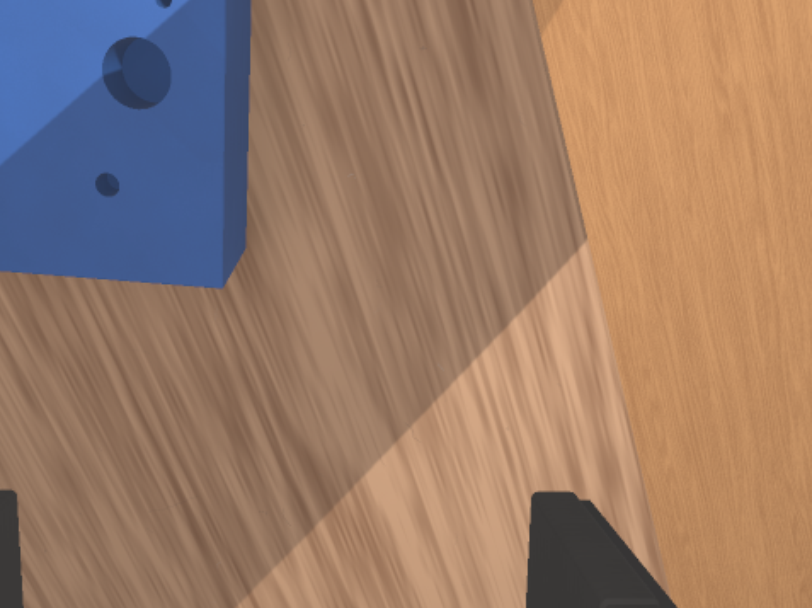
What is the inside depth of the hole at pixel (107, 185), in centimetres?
1.4 centimetres

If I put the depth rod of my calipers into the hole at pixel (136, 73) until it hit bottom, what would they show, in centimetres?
2.3 centimetres

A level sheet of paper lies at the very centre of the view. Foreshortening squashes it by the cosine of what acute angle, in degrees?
21 degrees

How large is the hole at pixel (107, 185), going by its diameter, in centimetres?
1.0 centimetres

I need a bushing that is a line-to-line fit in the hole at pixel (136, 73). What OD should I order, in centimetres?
2.6 centimetres

